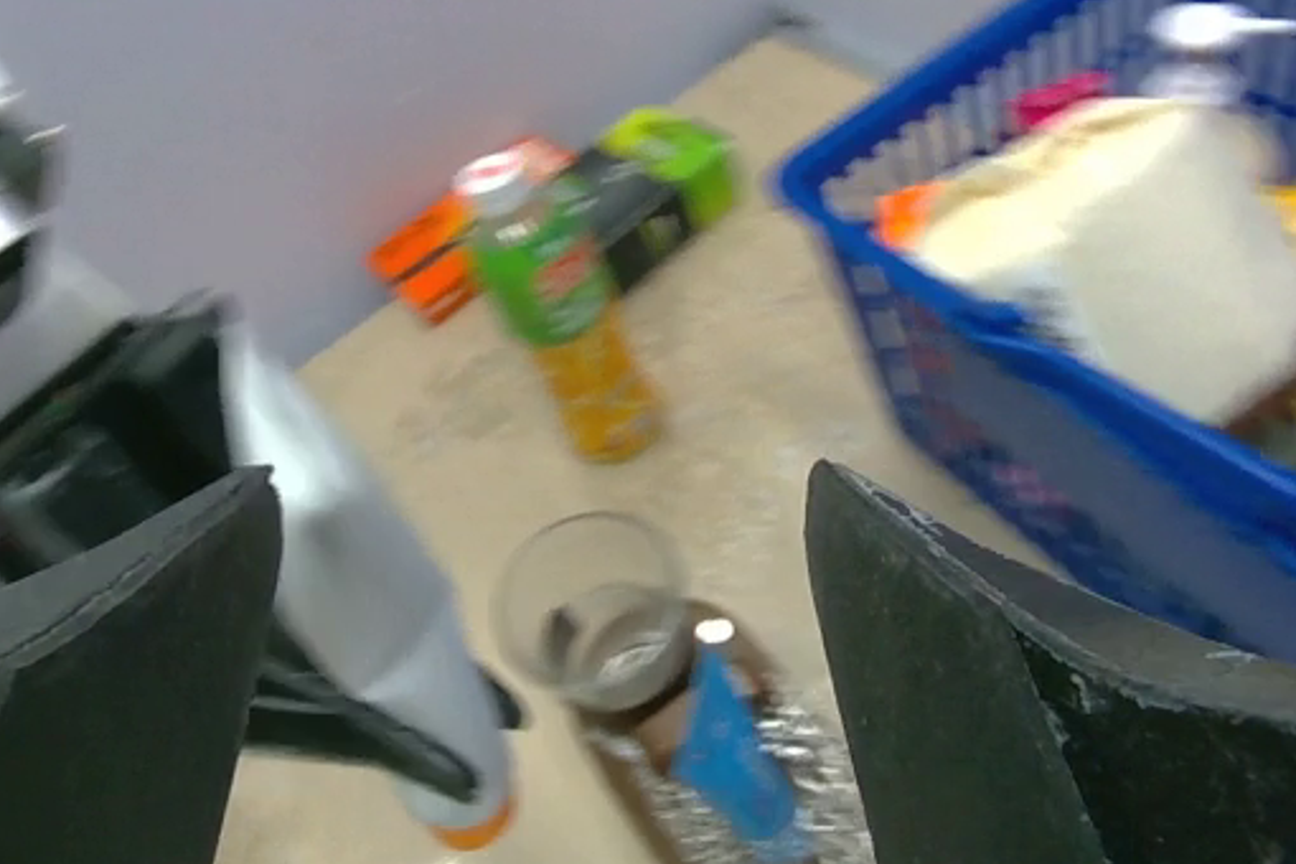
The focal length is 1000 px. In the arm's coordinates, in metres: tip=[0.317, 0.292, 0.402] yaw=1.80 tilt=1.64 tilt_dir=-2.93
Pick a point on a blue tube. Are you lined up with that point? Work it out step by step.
Blue tube: at (722, 761)
Where the gripper would land if lowered vertically: below the image
Offset right in the image ≈ -0.018 m
Offset up in the image ≈ 0.046 m
Image right, in the arm's axes = (cos(yaw), sin(yaw)) = (cos(1.80), sin(1.80)) = (-0.227, 0.974)
Image up, in the arm's axes = (-sin(yaw), cos(yaw)) = (-0.974, -0.227)
Move = offset right × image right + offset up × image up = -0.018 × (-0.227, 0.974) + 0.046 × (-0.974, -0.227) = (-0.041, -0.028) m
New position = tip + move = (0.317, 0.292) + (-0.041, -0.028) = (0.276, 0.264) m
Distance to move = √((-0.041)² + (-0.028)²) = 0.050 m
Lined up (within 0.02 m)? 0.050 ≥ 0.02, so no
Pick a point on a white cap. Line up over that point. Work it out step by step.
White cap: at (496, 184)
Where the gripper would land if lowered vertically: below the image
Offset right in the image ≈ -0.083 m
Offset up in the image ≈ 0.310 m
Image right, in the arm's axes = (cos(yaw), sin(yaw)) = (cos(1.80), sin(1.80)) = (-0.227, 0.974)
Image up, in the arm's axes = (-sin(yaw), cos(yaw)) = (-0.974, -0.227)
Move = offset right × image right + offset up × image up = -0.083 × (-0.227, 0.974) + 0.310 × (-0.974, -0.227) = (-0.283, -0.151) m
New position = tip + move = (0.317, 0.292) + (-0.283, -0.151) = (0.034, 0.141) m
Distance to move = √((-0.283)² + (-0.151)²) = 0.321 m
Lined up before the move (within 0.02 m)? 0.321 ≥ 0.02, so no
